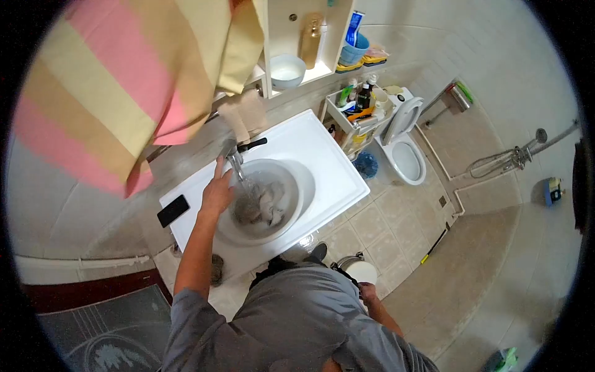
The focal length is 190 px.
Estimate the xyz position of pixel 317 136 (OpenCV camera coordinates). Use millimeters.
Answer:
(92, -211, 796)

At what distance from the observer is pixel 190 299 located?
0.287 m

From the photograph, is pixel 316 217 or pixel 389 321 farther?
pixel 316 217

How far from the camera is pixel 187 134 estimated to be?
339 millimetres

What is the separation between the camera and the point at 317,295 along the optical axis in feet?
1.124

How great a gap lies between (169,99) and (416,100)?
51.70 inches

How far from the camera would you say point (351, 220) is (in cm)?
157.6

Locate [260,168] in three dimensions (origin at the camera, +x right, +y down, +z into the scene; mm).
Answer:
(-152, -72, 785)

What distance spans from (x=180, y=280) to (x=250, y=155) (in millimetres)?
556

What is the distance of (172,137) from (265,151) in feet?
1.541

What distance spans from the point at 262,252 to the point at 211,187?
32.9 cm

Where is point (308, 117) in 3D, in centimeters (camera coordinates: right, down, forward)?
(5.6, -31.1, 82.1)

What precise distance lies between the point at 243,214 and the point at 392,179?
1584 mm

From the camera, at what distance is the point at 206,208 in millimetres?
448

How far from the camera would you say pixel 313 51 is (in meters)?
0.412

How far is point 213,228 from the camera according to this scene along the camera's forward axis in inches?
16.28

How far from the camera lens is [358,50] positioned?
404 millimetres

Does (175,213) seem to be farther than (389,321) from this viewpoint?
Yes

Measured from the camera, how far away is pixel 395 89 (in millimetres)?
1038

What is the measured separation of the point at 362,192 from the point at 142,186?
0.767 metres
